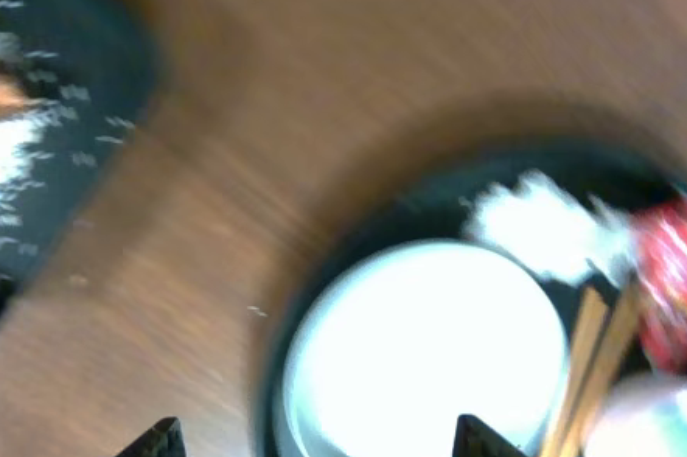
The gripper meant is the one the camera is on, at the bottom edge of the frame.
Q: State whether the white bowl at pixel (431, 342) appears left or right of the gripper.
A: right
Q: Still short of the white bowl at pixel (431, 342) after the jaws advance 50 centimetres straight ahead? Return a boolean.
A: False
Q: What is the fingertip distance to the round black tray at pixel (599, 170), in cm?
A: 30
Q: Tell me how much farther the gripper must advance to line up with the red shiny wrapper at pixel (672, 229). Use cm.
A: 23
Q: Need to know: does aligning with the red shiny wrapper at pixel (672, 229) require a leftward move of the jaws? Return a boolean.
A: False
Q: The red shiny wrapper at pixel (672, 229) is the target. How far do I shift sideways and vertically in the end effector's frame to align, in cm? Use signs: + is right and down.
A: 22, 5
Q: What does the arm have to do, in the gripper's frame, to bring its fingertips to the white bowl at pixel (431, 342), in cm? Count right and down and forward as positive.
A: 7, 12, 21
